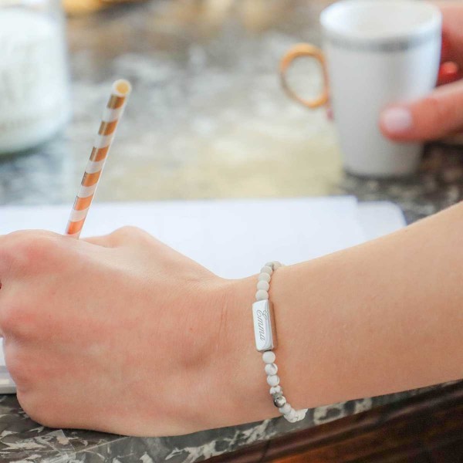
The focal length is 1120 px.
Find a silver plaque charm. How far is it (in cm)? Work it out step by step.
Pixel: (264, 326)
Edges: (261, 301), (266, 349)
Span in the image = sqrt((266 - 261)^2 + (349 - 301)^2) = 48 px
Physical span ≈ 1.9 cm
Distance = focal length * physical span / span in the image = 1120 * 1.9 / 48 = 44.3 cm
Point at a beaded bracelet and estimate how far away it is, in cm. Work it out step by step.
Pixel: (269, 342)
Edges: (261, 268), (289, 422)
Span in the image = sqrt((289 - 261)^2 + (422 - 268)^2) = 157 px
Physical span ≈ 6.3 cm
Distance = focal length * physical span / span in the image = 1120 * 6.3 / 157 = 44.9 cm
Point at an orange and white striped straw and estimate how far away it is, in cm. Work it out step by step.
Pixel: (98, 157)
Edges: (72, 235), (123, 79)
Span in the image = sqrt((123 - 72)^2 + (235 - 79)^2) = 164 px
Physical span ≈ 6.7 cm
Distance = focal length * physical span / span in the image = 1120 * 6.7 / 164 = 45.8 cm
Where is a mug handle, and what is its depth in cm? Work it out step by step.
Pixel: (288, 62)
Edges: (296, 43), (312, 108)
Span in the image = sqrt((312 - 296)^2 + (108 - 43)^2) = 67 px
Physical span ≈ 4.0 cm
Distance = focal length * physical span / span in the image = 1120 * 4.0 / 67 = 66.9 cm
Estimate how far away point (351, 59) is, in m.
0.61
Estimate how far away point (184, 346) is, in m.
0.45
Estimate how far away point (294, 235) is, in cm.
55.5
